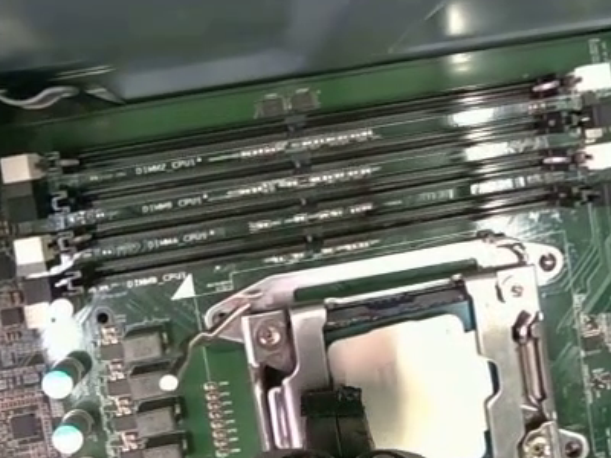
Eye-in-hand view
The spot at (283, 23) — depth? Roughly 4.5 inches
Need depth of the spot at (573, 185) from the camera. Roughly 6.5 inches
Measure how far the spot at (371, 293) and the spot at (564, 141) are from each other. Roughly 2.7 inches
Tell me how far into the scene the spot at (181, 106) sits, measured from the camera. Roughly 6.4 inches
Quick one: depth of the spot at (249, 321)? Roughly 6.6 inches
